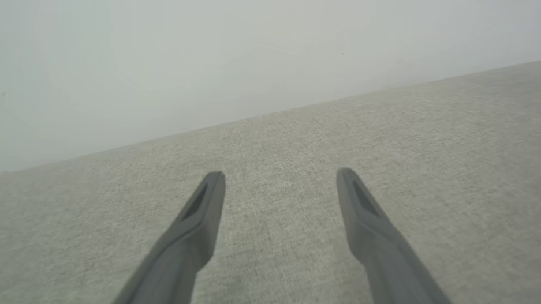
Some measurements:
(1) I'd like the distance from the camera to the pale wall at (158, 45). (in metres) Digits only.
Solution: 0.407
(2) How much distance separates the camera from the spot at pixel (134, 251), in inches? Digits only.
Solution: 5.8
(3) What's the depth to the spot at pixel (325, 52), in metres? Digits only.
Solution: 0.451
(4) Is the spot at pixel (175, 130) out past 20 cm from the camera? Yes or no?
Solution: yes
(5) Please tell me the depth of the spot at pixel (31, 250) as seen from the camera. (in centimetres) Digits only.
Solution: 16.3
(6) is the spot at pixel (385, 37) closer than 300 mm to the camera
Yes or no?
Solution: no
